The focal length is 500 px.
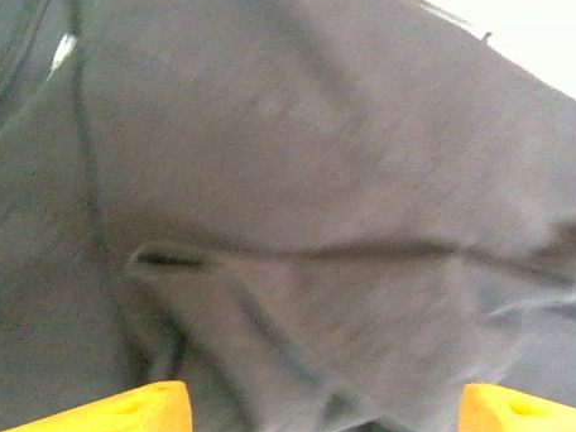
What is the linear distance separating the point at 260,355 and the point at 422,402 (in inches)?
2.91

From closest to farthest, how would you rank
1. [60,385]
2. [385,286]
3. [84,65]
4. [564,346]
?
[60,385] → [84,65] → [385,286] → [564,346]

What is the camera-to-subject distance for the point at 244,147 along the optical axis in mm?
207

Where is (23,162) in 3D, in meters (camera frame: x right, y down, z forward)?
(-0.090, -0.018, 0.175)

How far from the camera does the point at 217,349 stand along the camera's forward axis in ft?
0.60

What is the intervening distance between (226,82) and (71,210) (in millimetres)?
81

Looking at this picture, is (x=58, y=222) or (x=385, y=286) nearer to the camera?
(x=58, y=222)

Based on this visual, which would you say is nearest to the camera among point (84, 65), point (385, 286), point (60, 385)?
point (60, 385)

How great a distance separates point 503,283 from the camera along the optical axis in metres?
0.24

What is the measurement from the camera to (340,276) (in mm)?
208

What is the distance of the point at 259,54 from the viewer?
22.1 cm

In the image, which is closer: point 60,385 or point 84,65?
point 60,385

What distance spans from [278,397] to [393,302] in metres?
0.06

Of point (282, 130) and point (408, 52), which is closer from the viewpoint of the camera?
point (282, 130)

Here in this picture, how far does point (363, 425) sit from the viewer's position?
194mm

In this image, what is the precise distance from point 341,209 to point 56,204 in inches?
4.36

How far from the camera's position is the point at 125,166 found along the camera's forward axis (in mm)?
187

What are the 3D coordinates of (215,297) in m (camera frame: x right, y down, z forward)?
(-0.027, 0.030, 0.187)

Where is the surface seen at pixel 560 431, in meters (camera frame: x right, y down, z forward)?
(0.039, 0.031, 0.069)

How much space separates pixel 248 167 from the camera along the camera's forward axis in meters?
0.20

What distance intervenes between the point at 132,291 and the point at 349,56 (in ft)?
0.48

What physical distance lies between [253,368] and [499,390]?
0.379ft

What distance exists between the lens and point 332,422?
0.626 feet
